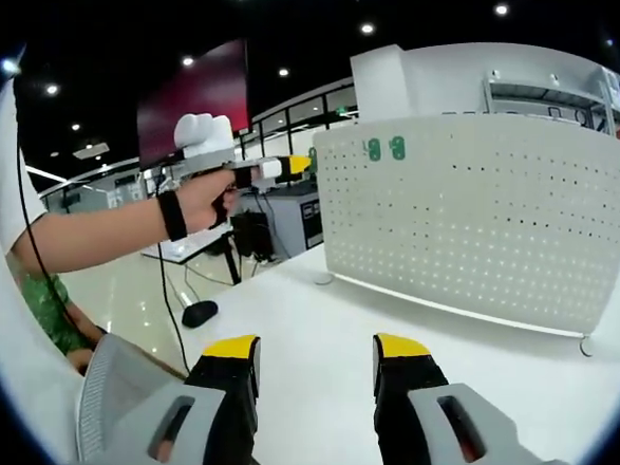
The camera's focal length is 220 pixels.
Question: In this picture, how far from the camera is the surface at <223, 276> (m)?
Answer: The depth is 2.398 m.

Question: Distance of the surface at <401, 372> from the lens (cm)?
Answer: The surface at <401, 372> sits about 6.6 cm away.

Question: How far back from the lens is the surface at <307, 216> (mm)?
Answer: Somewhere near 2429 mm.

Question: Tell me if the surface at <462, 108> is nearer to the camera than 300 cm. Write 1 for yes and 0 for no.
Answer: 1

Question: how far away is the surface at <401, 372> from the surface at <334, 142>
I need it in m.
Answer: Approximately 0.471 m.

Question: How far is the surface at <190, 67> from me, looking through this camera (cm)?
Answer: That's 54.6 cm.

